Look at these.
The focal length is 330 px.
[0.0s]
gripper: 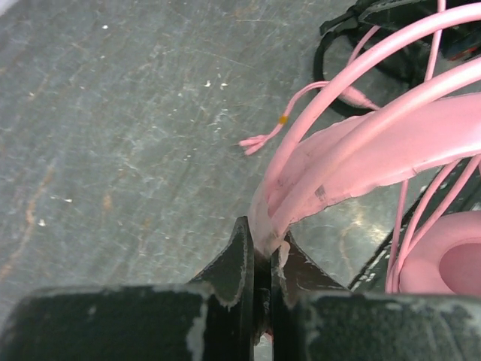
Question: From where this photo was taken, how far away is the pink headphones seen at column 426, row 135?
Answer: 95 mm

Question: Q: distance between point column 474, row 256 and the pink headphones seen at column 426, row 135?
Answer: 104 mm

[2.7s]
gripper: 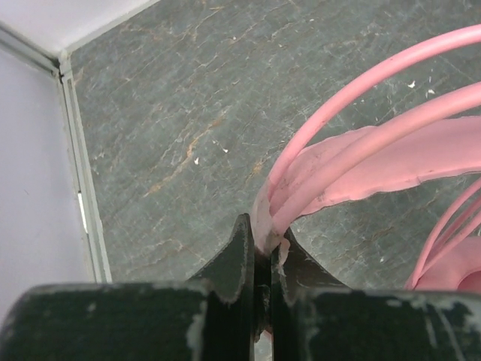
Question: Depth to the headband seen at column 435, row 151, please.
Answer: 93 mm

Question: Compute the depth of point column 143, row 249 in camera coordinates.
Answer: 492 mm

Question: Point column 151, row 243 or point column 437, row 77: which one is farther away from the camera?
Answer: point column 151, row 243

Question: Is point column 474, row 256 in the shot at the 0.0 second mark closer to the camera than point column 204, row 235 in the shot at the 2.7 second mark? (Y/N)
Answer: Y

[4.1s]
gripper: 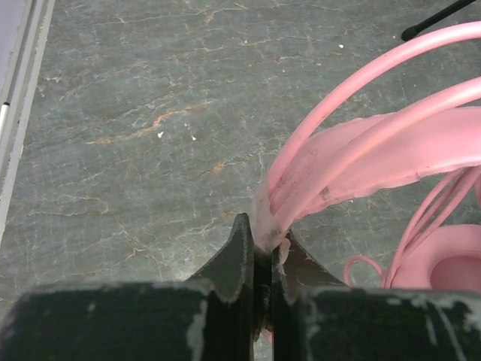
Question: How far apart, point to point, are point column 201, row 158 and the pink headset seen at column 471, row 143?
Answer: 393 mm

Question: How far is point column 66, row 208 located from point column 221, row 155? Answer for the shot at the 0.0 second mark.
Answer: 236 mm

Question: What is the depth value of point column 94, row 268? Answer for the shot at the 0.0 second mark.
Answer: 467 mm

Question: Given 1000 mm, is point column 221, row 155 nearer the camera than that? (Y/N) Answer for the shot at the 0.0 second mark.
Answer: Y

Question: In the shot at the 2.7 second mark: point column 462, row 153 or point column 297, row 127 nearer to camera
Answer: point column 462, row 153

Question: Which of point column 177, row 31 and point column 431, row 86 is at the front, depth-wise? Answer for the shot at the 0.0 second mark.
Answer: point column 431, row 86

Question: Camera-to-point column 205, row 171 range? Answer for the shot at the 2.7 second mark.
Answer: 483 mm

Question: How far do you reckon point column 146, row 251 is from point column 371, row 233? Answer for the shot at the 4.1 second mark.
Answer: 302 mm

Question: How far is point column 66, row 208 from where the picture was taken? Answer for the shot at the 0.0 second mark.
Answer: 490 mm

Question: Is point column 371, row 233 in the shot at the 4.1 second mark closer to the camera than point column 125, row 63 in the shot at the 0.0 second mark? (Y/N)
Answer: Y

